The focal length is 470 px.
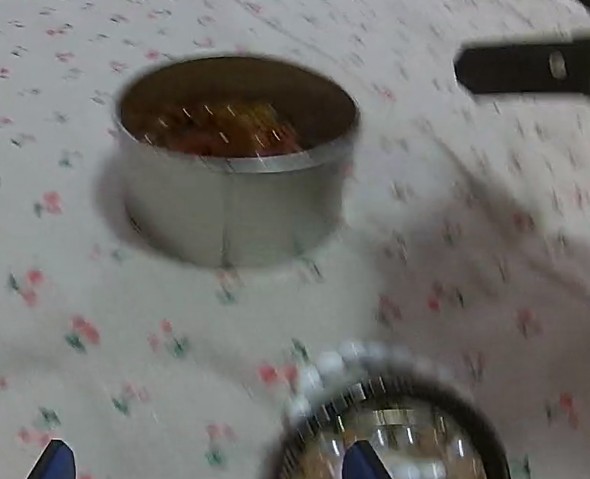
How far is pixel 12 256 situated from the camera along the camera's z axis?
16.0 centimetres

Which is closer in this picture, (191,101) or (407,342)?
(407,342)

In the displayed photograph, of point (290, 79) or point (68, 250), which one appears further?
point (290, 79)

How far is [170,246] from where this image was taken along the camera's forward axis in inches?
6.93

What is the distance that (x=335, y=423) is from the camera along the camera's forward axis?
0.14 m

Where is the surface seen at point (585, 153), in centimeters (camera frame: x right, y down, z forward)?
(21.4, -7.2, 29.0)

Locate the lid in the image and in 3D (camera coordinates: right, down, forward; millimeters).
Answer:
[438,473], at (51, 74, 136)

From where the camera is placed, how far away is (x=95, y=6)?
33.0 cm

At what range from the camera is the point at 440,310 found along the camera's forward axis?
183 millimetres

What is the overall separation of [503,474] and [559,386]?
0.05m

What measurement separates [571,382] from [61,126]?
26.9cm

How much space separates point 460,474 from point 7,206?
0.21m

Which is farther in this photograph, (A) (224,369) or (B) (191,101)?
(B) (191,101)

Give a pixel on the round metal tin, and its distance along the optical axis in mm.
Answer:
(235, 169), 148 mm

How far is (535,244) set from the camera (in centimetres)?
21.7

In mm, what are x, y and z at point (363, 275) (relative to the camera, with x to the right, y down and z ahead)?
(28, 14, 186)

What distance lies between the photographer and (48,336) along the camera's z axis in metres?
0.14

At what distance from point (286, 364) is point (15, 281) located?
10.7cm

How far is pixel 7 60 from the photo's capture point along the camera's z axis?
26.7 cm

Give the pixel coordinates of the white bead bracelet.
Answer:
[331,362]
